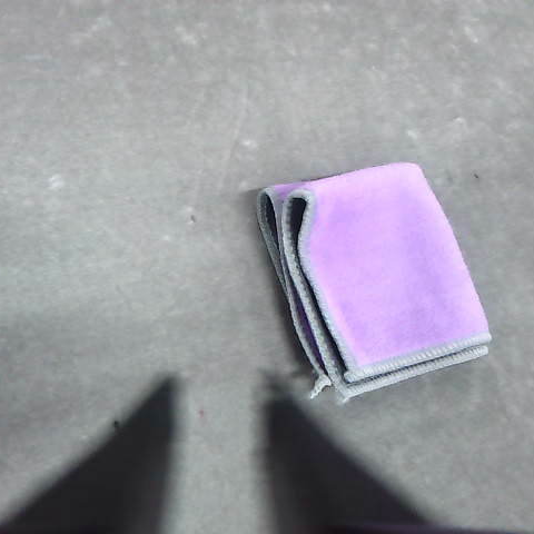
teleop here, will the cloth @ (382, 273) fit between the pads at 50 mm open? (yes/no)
no
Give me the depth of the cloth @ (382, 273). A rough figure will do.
Looks like 29 cm.
